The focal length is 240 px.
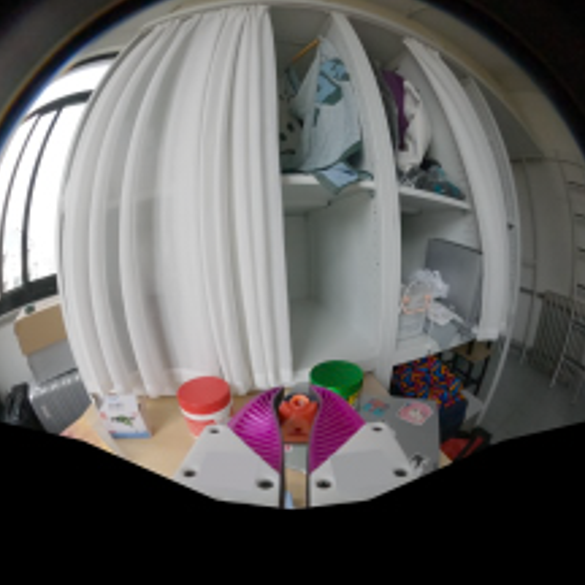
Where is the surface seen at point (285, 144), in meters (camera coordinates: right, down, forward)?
(-0.022, -0.472, 0.653)

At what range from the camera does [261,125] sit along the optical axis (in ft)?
1.155

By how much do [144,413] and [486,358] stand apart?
172.6cm

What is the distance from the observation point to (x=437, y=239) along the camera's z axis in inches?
26.13

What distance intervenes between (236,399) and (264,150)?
495 millimetres

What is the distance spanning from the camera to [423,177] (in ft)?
1.850

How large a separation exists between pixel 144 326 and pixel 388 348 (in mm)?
540

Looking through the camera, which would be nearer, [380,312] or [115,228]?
[115,228]

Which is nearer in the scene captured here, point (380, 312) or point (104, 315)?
point (104, 315)

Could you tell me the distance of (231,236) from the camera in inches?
15.20

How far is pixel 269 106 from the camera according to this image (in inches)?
13.80

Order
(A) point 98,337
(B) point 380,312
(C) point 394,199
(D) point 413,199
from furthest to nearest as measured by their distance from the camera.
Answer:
(D) point 413,199 > (B) point 380,312 > (C) point 394,199 > (A) point 98,337

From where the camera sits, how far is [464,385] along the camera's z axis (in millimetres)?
1135

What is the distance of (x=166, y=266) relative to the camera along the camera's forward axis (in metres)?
0.401

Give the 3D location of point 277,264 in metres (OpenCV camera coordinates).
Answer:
(-0.026, -0.050, 0.410)

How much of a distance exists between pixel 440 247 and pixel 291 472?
0.735m

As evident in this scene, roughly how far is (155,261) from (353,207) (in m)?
0.517

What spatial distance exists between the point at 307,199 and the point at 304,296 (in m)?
0.555

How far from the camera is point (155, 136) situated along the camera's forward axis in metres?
0.341

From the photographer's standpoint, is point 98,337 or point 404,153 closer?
point 98,337

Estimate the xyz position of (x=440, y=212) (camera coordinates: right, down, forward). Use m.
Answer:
(0.549, -0.299, 0.720)

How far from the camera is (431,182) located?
0.560 m

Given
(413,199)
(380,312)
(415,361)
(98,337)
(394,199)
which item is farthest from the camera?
(415,361)
